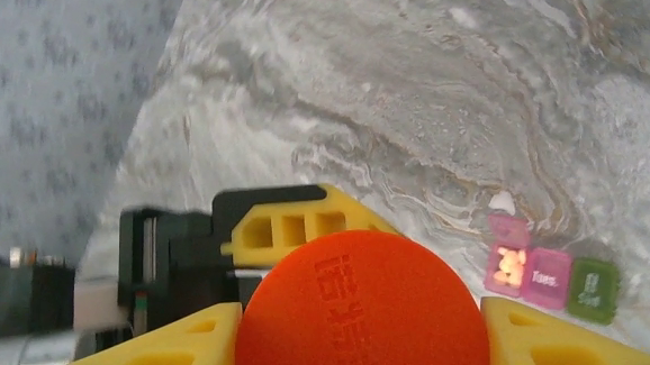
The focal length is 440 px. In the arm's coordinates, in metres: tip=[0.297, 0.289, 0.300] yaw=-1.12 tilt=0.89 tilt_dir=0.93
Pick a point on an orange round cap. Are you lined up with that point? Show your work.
Orange round cap: at (361, 337)
Spot straight below the gripper: (359, 327)
Offset right in the image: about 0.007 m
Offset up in the image: about -0.001 m
Image right, in the arm's axes = (cos(yaw), sin(yaw)) = (cos(-1.12), sin(-1.12)) = (0.436, -0.900)
Image up, in the arm's axes = (-sin(yaw), cos(yaw)) = (0.900, 0.436)
Move = offset right * image right + offset up * image up = 0.007 * (0.436, -0.900) + (-0.001) * (0.900, 0.436) = (0.002, -0.007) m
Target = tip + move = (0.297, 0.289) + (0.002, -0.007) = (0.299, 0.282) m
Distance to move = sqrt(0.002^2 + (-0.007)^2) = 0.007 m
Lined up (within 0.02 m)? 0.007 < 0.02, so yes
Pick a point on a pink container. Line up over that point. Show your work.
Pink container: at (547, 277)
Spot straight below the gripper: (359, 327)
Offset right in the image: about 0.007 m
Offset up in the image: about 0.021 m
Image right, in the arm's axes = (cos(yaw), sin(yaw)) = (cos(-1.12), sin(-1.12)) = (0.436, -0.900)
Image up, in the arm's axes = (-sin(yaw), cos(yaw)) = (0.900, 0.436)
Move = offset right * image right + offset up * image up = 0.007 * (0.436, -0.900) + 0.021 * (0.900, 0.436) = (0.022, 0.003) m
Target = tip + move = (0.297, 0.289) + (0.022, 0.003) = (0.319, 0.292) m
Distance to move = sqrt(0.022^2 + 0.003^2) = 0.022 m
Lined up to begin with (within 0.02 m)? 0.022 >= 0.02, so no
